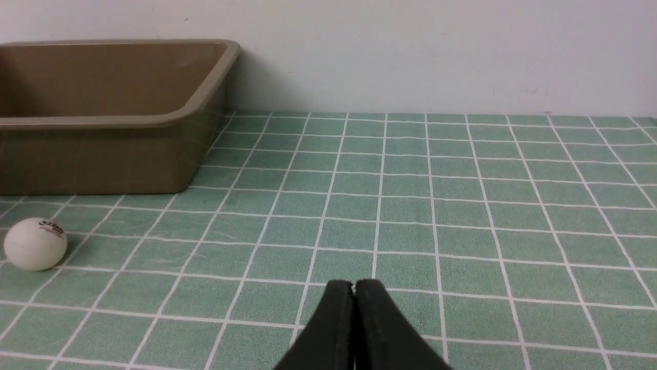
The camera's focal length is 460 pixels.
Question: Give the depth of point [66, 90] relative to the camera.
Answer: 0.563 metres

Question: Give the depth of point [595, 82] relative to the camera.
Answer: 0.556 metres

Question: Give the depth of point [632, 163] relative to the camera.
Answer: 0.487 metres

